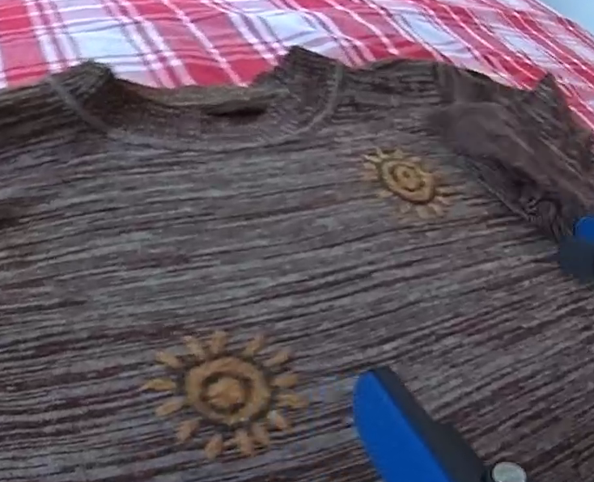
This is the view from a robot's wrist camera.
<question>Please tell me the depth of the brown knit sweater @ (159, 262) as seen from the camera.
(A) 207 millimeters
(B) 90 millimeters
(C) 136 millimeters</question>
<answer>(A)</answer>
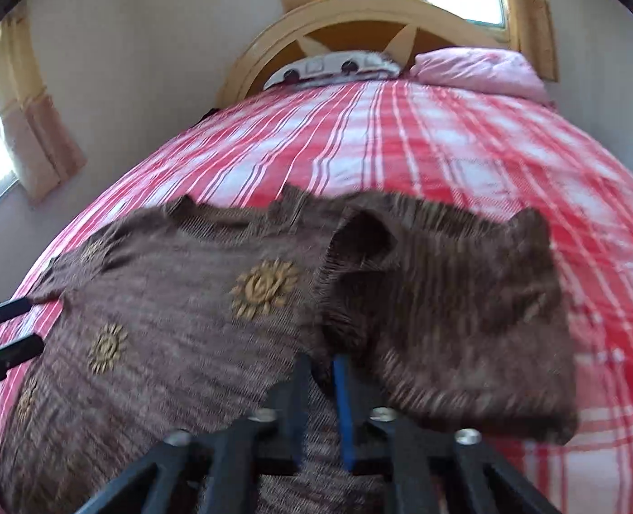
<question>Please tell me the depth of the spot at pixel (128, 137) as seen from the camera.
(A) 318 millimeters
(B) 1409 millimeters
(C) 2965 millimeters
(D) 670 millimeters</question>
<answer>(B)</answer>
